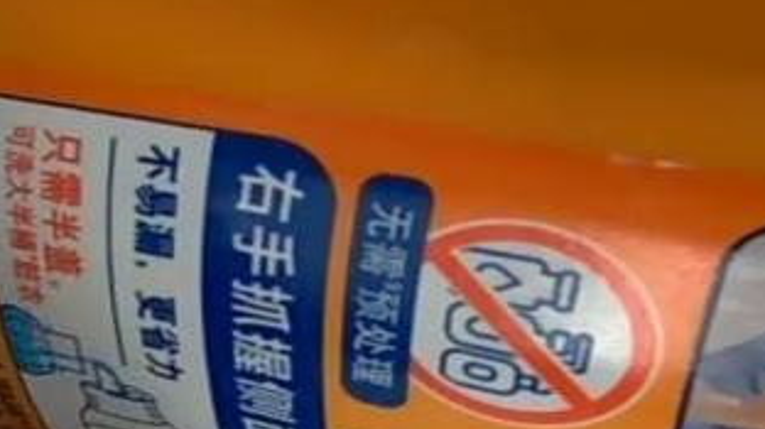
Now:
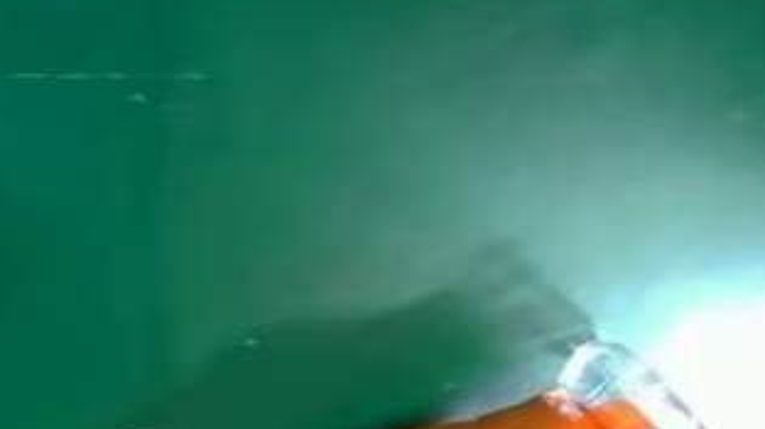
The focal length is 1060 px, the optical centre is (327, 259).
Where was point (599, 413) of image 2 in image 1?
out of view
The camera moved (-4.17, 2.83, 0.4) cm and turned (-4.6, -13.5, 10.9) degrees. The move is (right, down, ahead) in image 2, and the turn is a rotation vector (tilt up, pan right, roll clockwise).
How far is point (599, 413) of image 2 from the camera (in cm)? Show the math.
Same point in image 1: out of view, so can't triangulate
Depth ≈ 32.0 cm
